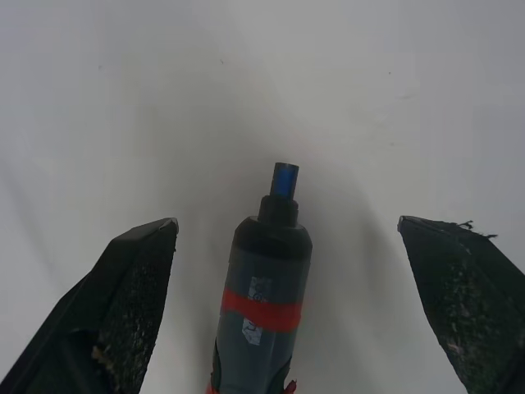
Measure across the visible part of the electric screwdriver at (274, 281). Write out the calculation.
Physical span ≈ 3.1 cm
Edges: (227, 276), (305, 285)
Span in the image = √((305 - 227)² + (285 - 276)²) = 79 px
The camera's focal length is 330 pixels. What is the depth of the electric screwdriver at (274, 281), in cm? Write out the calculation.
Depth = focal length · physical span / span in the image = 330 · 3.1 / 79 = 12.9 cm
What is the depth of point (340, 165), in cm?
14.1
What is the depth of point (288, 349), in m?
0.125
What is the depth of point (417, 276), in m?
0.092
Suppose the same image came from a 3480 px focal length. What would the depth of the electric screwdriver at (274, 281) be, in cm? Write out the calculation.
Depth = focal length · physical span / span in the image = 3480 · 3.1 / 79 = 136.6 cm
